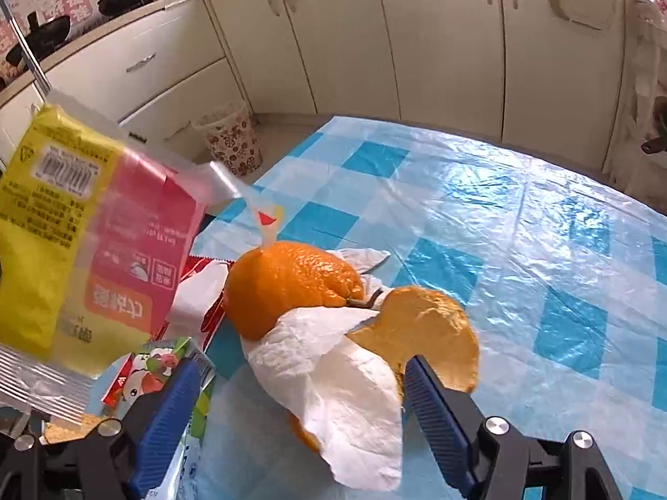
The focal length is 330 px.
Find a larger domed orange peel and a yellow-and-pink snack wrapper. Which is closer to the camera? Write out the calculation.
Larger domed orange peel: pixel (286, 285), depth ≈ 19.8 cm
Yellow-and-pink snack wrapper: pixel (75, 242), depth ≈ 10.9 cm
Comparison: 10.9 < 19.8
Closer: yellow-and-pink snack wrapper
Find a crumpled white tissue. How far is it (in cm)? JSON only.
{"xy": [344, 390], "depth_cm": 13.4}
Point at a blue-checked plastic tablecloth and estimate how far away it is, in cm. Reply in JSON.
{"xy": [566, 253], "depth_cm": 19.2}
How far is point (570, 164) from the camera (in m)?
0.715
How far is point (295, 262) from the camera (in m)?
0.207
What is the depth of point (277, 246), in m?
0.223
